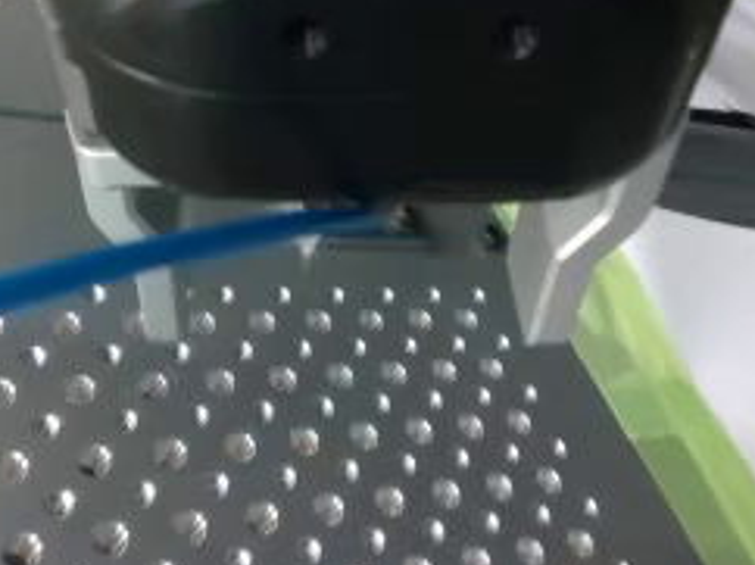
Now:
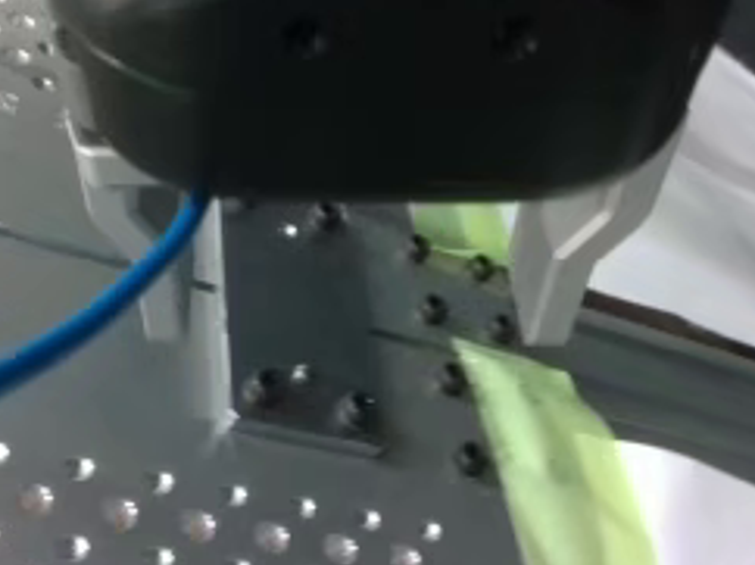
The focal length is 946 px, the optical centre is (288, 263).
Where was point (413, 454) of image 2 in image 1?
[448, 241]
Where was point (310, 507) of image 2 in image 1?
[389, 293]
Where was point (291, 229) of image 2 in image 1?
hidden
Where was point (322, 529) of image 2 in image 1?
[403, 307]
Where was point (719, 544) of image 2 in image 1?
[682, 267]
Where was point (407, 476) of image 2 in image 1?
[447, 259]
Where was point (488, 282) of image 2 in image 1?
hidden
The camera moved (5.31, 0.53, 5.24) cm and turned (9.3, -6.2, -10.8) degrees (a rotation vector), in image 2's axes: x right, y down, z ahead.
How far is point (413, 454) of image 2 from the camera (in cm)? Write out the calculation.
Same point in image 1: (448, 241)
Lens distortion: small
With the camera's turn undone = (448, 241) rotated by (-9.3, 6.2, 10.8) degrees = (545, 438)
Disparity in x = 545 - 413 = 132 px
Pixels from centre = 545 - 288 = 257 px
Depth = (focal length * move right - pixels from centre * move ahead) / disparity = (946 * 5.31 - 257 * 5.24) / 132 = (5023.26 - 1346.68) / 132 = 3676.58 / 132 = 27.9 cm
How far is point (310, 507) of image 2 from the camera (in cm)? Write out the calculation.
Same point in image 1: (389, 293)
Lens distortion: small
With the camera's turn undone = (389, 293) rotated by (-9.3, 6.2, 10.8) degrees = (474, 479)
Disparity in x = 474 - 310 = 164 px
Pixels from centre = 474 - 288 = 186 px
Depth = (focal length * move right - pixels from centre * move ahead) / disparity = (946 * 5.31 - 186 * 5.24) / 164 = (5023.26 - 974.64) / 164 = 4048.62 / 164 = 24.7 cm
